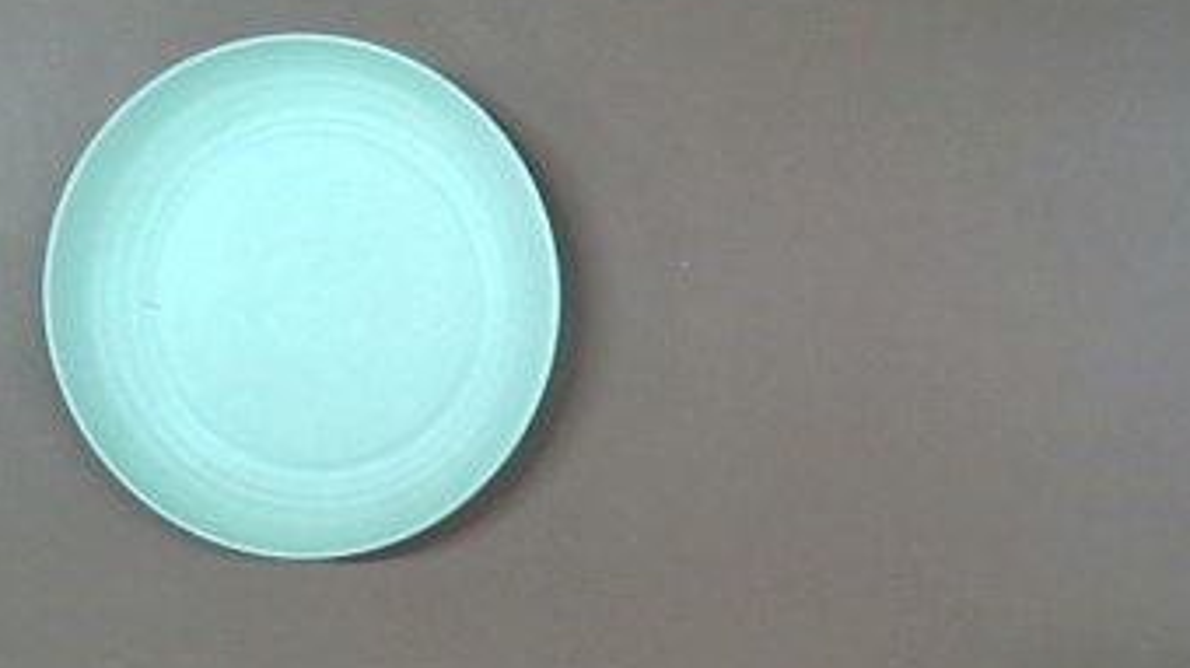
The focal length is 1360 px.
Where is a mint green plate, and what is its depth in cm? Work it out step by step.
Pixel: (302, 288)
Endpoints: (301, 36), (301, 557)
Size in the image = 557 - 36 = 521 px
Real size ~ 22.9 cm
Depth = focal length * real size / size in the image = 1360 * 22.9 / 521 = 59.8 cm
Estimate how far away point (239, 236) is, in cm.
60.5
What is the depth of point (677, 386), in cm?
60.2
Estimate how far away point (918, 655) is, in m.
0.601
